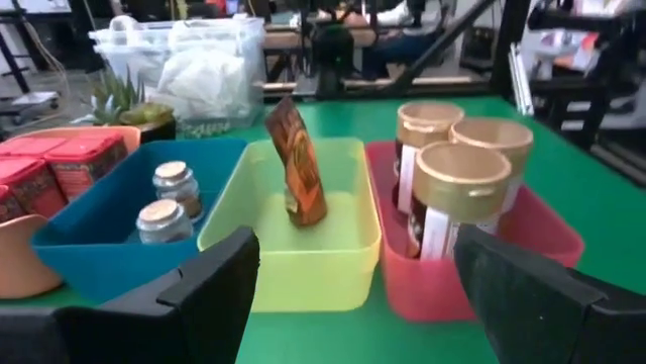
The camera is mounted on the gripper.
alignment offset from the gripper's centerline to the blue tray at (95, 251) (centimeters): left 17.6, down 6.8
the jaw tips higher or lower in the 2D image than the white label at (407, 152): lower
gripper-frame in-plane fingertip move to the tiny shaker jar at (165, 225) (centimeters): left 15.0, down 7.4
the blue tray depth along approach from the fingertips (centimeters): 10.5
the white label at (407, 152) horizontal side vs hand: right
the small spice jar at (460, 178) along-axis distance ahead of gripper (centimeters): 8.9
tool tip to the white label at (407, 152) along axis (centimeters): 19.3
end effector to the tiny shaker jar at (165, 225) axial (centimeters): 15.7
